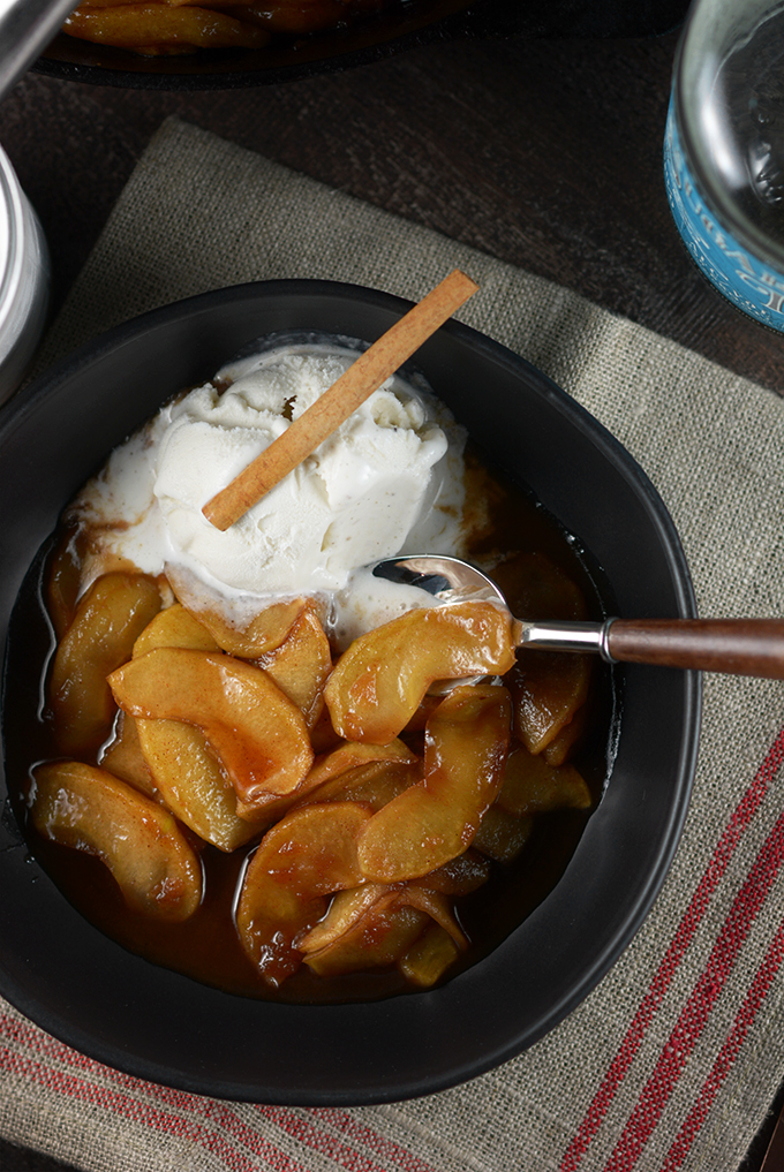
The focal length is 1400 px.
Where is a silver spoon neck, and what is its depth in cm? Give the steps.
Location: (566, 636)
Opposite edges: (513, 632), (609, 640)
Size in the image = √((609 - 513)² + (640 - 632)²) = 96 px
Real size ≈ 2.1 cm
Distance from the camera = focal length · real size / size in the image = 1400 · 2.1 / 96 = 30.6 cm
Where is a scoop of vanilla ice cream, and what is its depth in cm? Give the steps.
Location: (309, 506)
Opposite edges: (81, 503), (460, 464)
Size in the image = √((460 - 81)² + (503 - 464)²) = 381 px
Real size ≈ 9.0 cm
Distance from the camera = focal length · real size / size in the image = 1400 · 9.0 / 381 = 33.1 cm
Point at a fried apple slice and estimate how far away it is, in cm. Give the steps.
Location: (221, 715)
Opposite edges: (135, 659), (308, 769)
Size in the image = √((308 - 135)² + (769 - 659)²) = 205 px
Real size ≈ 4.7 cm
Distance from the camera = focal length · real size / size in the image = 1400 · 4.7 / 205 = 32.1 cm
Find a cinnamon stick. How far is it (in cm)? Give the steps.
Location: (339, 400)
Opposite edges: (212, 524), (470, 278)
Size in the image = √((470 - 212)² + (524 - 278)²) = 356 px
Real size ≈ 7.9 cm
Distance from the camera = focal length · real size / size in the image = 1400 · 7.9 / 356 = 31.1 cm
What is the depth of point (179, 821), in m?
0.331
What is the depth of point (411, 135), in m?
0.375
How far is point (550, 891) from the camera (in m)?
0.329
